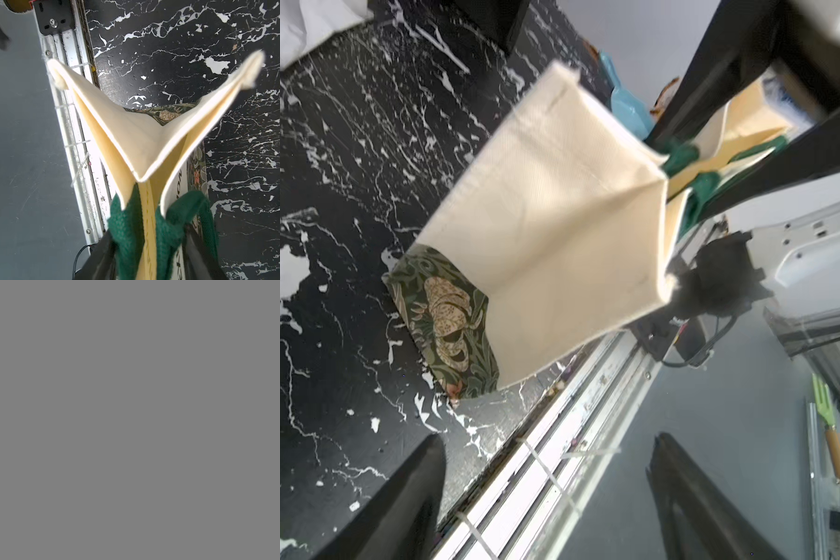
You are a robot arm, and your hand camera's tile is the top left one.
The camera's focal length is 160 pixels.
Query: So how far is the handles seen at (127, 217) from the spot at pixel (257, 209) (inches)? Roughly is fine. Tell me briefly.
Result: roughly 12in
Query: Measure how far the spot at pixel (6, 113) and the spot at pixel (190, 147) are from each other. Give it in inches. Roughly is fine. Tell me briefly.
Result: Best guess: 17in.
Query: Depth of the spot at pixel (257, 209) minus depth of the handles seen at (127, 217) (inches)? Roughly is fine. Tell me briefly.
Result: by 8in
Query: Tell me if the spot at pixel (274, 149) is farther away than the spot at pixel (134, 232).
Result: Yes.
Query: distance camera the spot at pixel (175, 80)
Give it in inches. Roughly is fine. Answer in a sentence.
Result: It's 11in away.
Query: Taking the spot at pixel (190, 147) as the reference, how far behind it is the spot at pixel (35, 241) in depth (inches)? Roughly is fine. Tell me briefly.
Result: 12in more distance.
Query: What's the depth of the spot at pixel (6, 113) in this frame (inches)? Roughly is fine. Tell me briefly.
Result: Somewhere near 14in.
